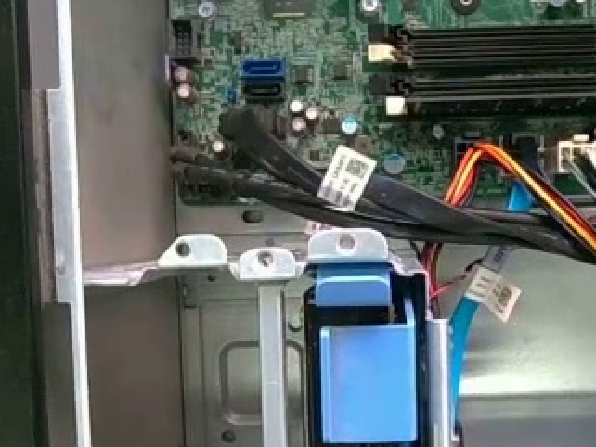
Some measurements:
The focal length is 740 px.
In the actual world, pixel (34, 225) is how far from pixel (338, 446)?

They're about 8.0cm apart.

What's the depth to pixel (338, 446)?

Roughly 16.4cm from the viewpoint.

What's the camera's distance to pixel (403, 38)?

Pixel (403, 38) sits about 28.5cm away.

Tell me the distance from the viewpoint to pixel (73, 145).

Its depth is about 15.8cm.

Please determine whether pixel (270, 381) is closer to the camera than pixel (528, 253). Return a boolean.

true

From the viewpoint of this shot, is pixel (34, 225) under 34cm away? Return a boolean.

true

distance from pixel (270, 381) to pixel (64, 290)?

Straight line: 4.8cm.

